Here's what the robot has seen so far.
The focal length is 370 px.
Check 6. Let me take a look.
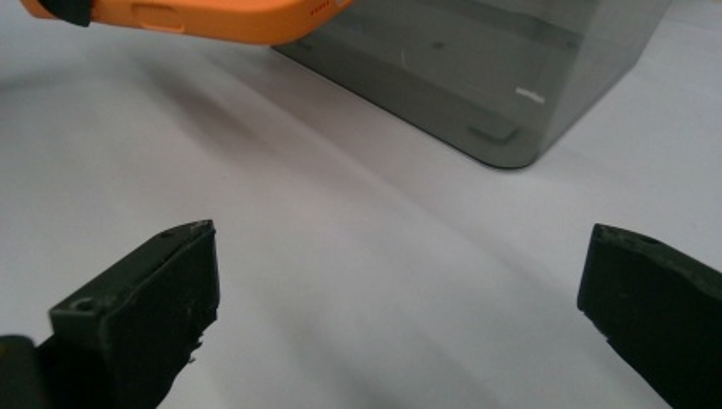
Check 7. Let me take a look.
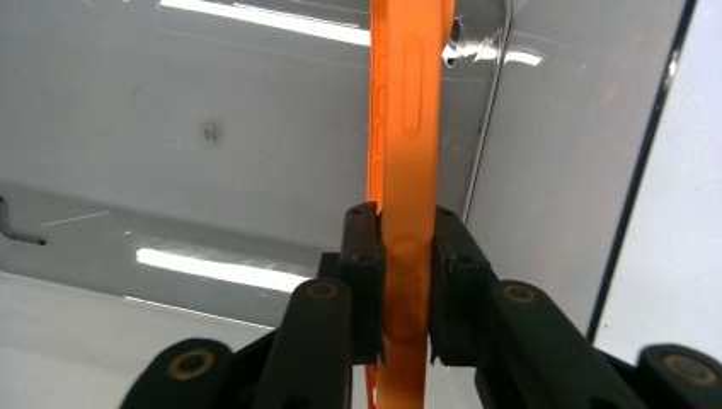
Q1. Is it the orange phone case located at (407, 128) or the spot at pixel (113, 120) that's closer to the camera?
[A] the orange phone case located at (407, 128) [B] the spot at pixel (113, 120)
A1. [A] the orange phone case located at (407, 128)

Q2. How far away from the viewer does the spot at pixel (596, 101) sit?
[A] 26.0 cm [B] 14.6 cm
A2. [B] 14.6 cm

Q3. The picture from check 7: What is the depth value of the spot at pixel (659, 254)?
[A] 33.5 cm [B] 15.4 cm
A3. [B] 15.4 cm

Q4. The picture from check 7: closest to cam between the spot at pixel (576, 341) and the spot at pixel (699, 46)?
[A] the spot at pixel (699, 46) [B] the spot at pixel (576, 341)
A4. [B] the spot at pixel (576, 341)

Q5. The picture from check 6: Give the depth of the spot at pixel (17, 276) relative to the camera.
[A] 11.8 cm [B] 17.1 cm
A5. [B] 17.1 cm

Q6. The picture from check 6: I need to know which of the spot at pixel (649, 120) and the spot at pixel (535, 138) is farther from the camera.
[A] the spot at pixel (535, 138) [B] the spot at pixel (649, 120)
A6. [B] the spot at pixel (649, 120)

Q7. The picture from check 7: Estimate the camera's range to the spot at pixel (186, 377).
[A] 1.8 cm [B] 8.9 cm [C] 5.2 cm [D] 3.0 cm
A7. [C] 5.2 cm

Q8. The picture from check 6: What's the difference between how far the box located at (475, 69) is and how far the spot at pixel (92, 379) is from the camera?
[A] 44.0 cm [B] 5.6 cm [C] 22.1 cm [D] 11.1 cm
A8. [D] 11.1 cm

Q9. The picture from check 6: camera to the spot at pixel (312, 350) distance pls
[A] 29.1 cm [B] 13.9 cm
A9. [B] 13.9 cm

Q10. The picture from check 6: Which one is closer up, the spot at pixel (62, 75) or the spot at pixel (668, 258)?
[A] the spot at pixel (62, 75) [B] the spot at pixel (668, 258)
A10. [B] the spot at pixel (668, 258)

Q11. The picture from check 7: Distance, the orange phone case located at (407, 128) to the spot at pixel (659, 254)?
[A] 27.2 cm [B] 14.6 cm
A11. [B] 14.6 cm

